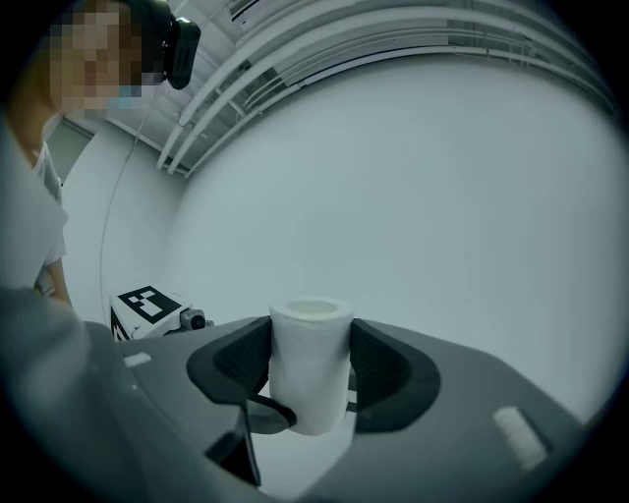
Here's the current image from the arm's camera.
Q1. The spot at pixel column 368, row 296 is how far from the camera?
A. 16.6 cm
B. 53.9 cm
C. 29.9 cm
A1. C

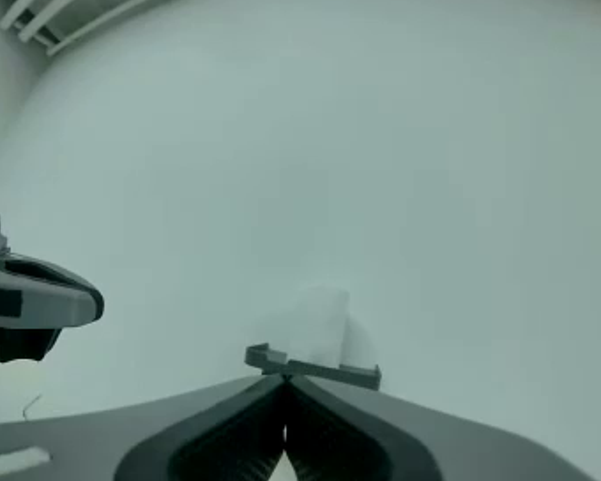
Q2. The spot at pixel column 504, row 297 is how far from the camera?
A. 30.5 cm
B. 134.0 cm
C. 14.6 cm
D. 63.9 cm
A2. A

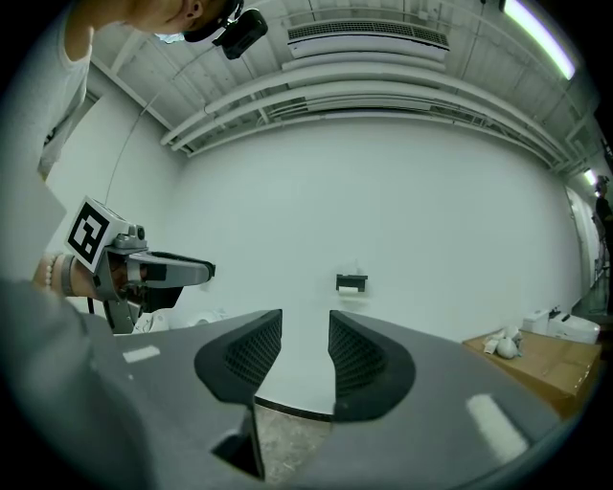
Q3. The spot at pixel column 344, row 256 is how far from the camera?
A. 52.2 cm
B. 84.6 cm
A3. B

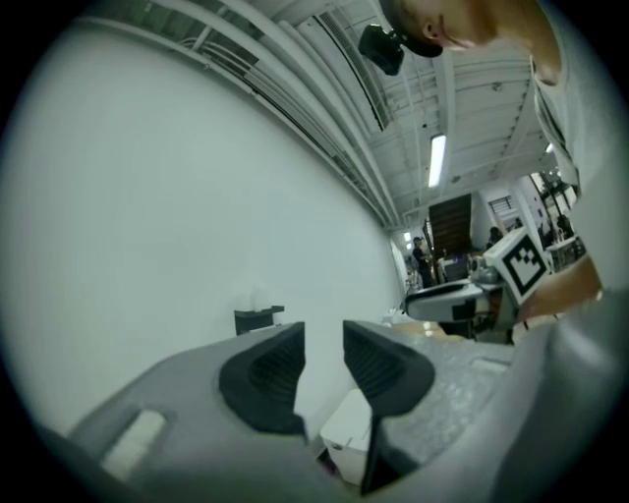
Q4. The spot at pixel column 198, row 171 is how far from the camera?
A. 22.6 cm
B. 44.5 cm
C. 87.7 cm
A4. B

